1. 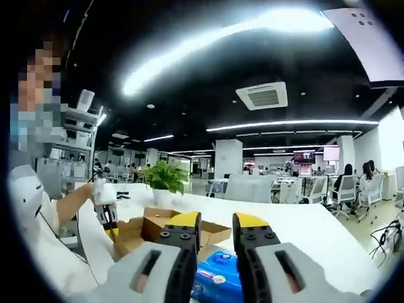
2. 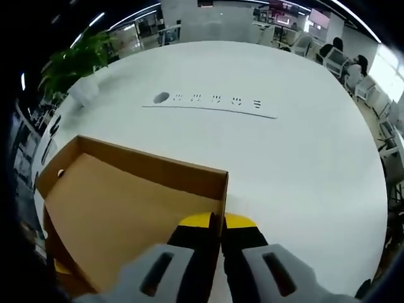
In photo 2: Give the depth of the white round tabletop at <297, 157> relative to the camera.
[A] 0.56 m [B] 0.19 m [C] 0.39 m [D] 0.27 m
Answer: [B]
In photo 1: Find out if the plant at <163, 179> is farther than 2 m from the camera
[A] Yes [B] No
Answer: [B]
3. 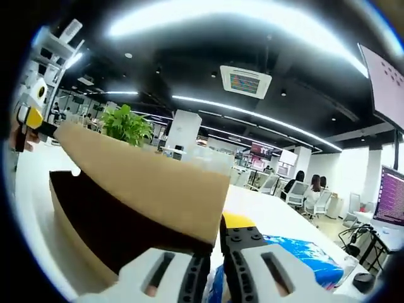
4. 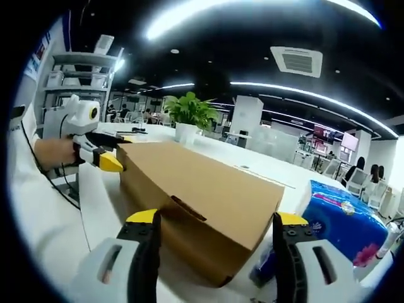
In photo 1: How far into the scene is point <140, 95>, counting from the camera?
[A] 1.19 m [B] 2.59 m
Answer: [B]
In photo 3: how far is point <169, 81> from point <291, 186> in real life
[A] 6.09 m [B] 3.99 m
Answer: [B]
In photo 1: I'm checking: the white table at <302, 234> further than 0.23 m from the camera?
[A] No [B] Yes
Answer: [B]
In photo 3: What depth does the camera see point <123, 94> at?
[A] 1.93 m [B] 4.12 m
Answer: [B]
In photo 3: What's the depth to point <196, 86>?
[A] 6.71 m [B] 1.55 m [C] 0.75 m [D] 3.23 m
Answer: [D]
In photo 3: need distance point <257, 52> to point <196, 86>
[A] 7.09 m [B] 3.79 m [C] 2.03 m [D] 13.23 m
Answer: [C]
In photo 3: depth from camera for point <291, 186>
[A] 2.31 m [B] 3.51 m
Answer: [A]
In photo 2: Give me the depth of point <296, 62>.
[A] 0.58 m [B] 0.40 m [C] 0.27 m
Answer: [B]
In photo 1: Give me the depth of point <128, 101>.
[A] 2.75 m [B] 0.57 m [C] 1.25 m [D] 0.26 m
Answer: [A]
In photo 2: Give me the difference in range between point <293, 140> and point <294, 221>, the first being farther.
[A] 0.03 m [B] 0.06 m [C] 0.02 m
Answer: [B]
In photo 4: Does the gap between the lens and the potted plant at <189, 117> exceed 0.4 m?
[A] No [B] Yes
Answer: [B]
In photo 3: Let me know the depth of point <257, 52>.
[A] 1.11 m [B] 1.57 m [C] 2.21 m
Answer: [B]
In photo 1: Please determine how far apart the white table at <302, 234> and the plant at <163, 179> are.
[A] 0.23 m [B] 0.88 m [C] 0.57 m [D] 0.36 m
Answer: [B]
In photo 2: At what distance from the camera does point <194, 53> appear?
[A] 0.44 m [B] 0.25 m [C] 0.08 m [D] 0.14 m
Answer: [A]
